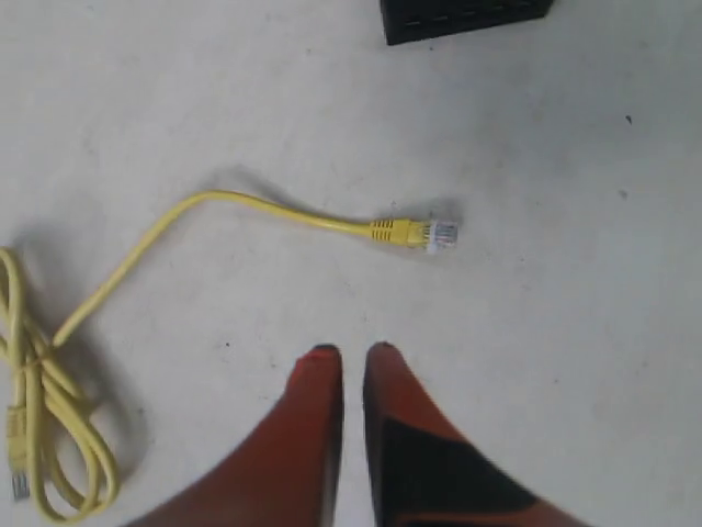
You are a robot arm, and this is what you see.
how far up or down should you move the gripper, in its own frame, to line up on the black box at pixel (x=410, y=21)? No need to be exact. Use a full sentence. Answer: Aligning the fingers with the black box, as seen in the wrist camera, takes a vertical move of 78 mm up.
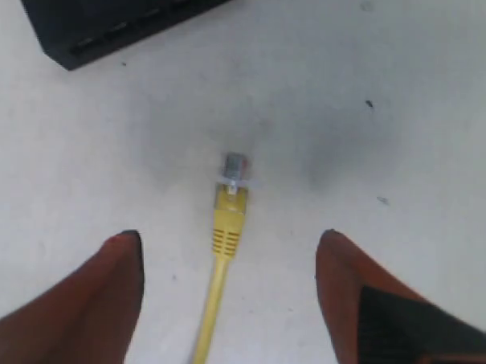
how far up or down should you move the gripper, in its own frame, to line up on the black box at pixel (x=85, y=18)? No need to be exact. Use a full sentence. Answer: Aligning the fingers with the black box, as seen in the wrist camera, takes a vertical move of 67 mm up.
